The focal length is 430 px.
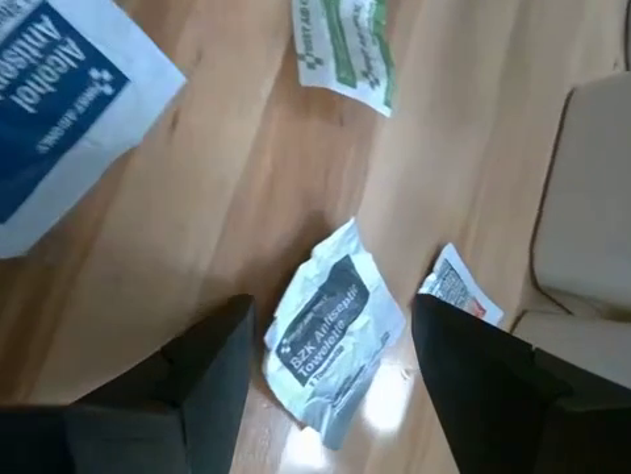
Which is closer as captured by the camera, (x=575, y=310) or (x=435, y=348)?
(x=435, y=348)

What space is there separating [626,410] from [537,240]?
177 mm

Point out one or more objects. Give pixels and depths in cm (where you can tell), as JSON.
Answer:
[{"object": "red-printed packet", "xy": [460, 292], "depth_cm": 16.2}, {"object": "green-and-white strip", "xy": [346, 46]}]

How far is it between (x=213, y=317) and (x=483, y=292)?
0.124 metres

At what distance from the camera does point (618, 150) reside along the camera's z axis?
7.83 inches

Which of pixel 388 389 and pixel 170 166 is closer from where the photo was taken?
pixel 170 166

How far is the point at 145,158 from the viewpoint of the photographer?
0.259ft

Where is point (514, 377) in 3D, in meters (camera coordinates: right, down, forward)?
(0.030, 0.021, 0.066)

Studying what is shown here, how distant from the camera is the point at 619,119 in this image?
203 mm

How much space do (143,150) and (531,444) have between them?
0.080 meters

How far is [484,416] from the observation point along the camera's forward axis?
2.92 inches

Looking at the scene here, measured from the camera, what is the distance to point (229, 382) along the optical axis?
8.0 cm

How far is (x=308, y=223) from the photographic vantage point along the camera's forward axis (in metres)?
0.109

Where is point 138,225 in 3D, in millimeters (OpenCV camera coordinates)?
(-34, -2, 80)

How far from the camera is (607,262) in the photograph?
0.628 feet

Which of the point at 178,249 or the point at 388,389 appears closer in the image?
the point at 178,249

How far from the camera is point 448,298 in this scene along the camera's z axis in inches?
6.12

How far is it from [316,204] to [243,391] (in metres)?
0.048
